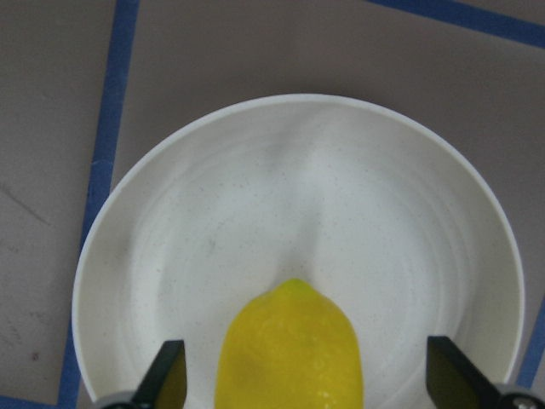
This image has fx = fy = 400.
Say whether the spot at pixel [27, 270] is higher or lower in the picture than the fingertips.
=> higher
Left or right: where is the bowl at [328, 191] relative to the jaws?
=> right
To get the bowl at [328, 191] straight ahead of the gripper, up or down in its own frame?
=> up
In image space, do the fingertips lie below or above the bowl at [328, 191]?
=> below
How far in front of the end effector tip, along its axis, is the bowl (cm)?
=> 3.5 centimetres
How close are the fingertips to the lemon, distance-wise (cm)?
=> 1.8 centimetres
